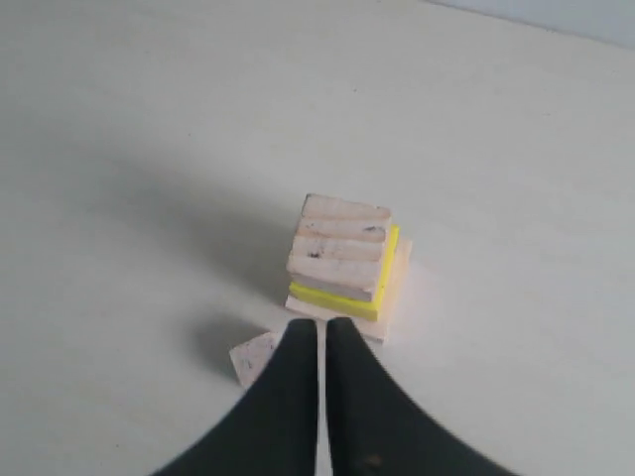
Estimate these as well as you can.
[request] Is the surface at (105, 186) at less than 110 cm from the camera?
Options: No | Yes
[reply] Yes
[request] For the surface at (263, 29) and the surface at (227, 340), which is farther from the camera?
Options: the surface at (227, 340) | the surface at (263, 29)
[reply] the surface at (263, 29)
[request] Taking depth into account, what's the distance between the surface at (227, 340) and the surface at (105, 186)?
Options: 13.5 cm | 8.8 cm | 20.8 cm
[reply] 20.8 cm
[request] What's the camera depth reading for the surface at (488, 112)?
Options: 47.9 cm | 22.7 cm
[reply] 47.9 cm
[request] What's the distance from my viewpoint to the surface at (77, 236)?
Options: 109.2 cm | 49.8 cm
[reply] 49.8 cm
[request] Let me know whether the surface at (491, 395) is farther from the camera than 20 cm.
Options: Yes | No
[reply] Yes
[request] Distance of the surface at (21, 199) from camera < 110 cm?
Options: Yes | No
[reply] Yes
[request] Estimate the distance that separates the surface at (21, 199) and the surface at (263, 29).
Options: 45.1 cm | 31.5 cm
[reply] 31.5 cm
